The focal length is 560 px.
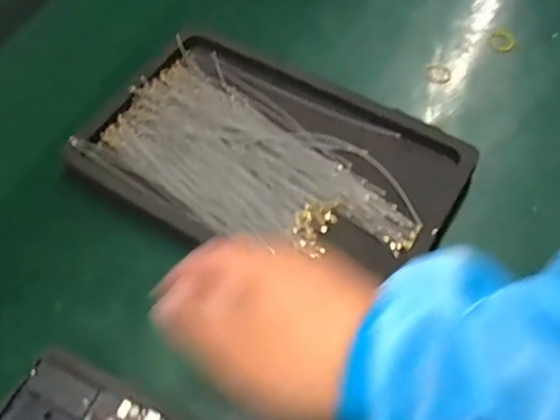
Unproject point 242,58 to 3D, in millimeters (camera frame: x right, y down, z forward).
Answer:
(-29, -118, 432)

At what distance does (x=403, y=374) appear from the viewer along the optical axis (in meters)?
0.191

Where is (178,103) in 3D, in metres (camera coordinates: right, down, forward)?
(-0.075, -0.079, 0.409)

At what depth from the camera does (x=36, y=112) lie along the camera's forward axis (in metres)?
0.464

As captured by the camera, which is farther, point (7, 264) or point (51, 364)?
point (7, 264)

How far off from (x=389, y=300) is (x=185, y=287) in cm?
9.7

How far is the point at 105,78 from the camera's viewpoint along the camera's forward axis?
0.480 meters

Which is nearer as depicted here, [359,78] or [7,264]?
[7,264]

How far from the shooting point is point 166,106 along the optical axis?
1.339ft

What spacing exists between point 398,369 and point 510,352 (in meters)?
0.041

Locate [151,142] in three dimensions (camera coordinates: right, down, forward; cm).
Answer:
(-9.1, -4.8, 39.2)

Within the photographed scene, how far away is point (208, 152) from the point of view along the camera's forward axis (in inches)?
15.21

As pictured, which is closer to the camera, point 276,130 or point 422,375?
point 422,375

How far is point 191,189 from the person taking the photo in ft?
1.218

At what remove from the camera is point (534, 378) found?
188 millimetres

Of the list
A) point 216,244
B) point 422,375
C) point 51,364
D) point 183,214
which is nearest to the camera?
point 422,375

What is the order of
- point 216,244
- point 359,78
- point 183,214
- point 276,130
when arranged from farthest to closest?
point 359,78
point 276,130
point 183,214
point 216,244

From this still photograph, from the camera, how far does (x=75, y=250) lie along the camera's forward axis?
0.371 metres

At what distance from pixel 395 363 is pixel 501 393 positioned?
35 millimetres

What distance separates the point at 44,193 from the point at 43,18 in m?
0.192

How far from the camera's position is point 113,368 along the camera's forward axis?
315mm

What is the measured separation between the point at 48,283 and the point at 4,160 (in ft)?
0.409

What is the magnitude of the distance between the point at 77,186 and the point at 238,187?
0.117 metres
